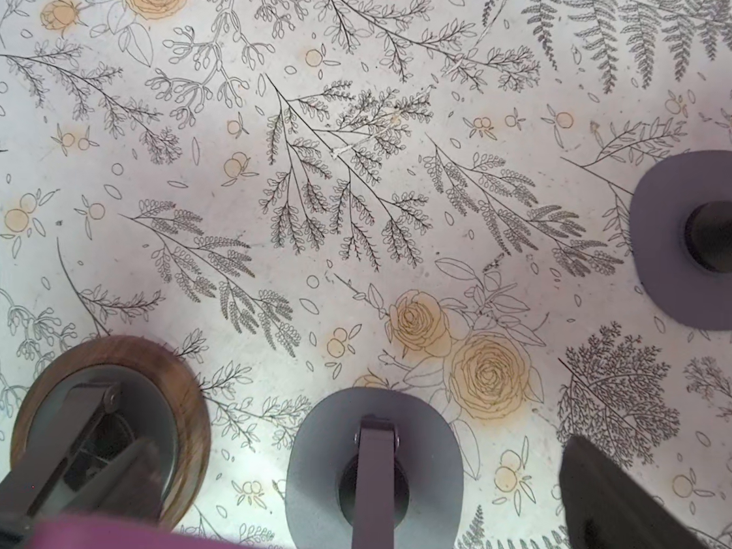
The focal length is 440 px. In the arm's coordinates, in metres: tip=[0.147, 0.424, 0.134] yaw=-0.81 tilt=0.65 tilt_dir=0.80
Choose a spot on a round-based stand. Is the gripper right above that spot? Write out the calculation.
Round-based stand: at (427, 465)
Spot straight below the gripper: (363, 468)
Error right in the image: about 0.028 m
Error up in the image: about -0.036 m
Image right, in the arm's axes = (cos(yaw), sin(yaw)) = (cos(-0.81), sin(-0.81)) = (0.689, -0.724)
Image up, in the arm's axes = (-sin(yaw), cos(yaw)) = (0.724, 0.689)
Move = error right * image right + error up * image up = 0.028 * (0.689, -0.724) + (-0.036) * (0.724, 0.689) = (-0.007, -0.045) m
Target = tip + move = (0.147, 0.424) + (-0.007, -0.045) = (0.140, 0.379) m
Length of the move = sqrt((-0.007)^2 + (-0.045)^2) = 0.046 m
Lined up (within 0.02 m)? 0.046 >= 0.02, so no
